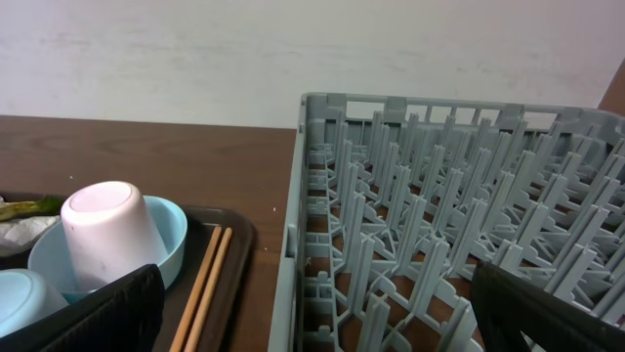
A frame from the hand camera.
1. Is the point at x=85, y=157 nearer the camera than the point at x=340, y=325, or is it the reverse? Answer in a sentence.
Between the point at x=85, y=157 and the point at x=340, y=325, the lens is nearest to the point at x=340, y=325.
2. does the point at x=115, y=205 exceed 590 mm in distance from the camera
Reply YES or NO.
NO
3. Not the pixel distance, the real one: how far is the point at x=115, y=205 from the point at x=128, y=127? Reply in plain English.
Straight-line distance, the point at x=115, y=205 to the point at x=128, y=127: 405 mm.
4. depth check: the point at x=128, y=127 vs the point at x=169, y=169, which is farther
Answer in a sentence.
Given the point at x=128, y=127 and the point at x=169, y=169, the farther one from the lens is the point at x=128, y=127.
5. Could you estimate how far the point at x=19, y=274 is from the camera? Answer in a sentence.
Measured from the camera, the point at x=19, y=274 is 188 mm away.
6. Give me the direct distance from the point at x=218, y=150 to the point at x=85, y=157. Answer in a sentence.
The distance separating the point at x=218, y=150 and the point at x=85, y=157 is roughly 197 mm.
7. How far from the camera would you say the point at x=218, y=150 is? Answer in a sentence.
Judging by eye, the point at x=218, y=150 is 525 mm from the camera.
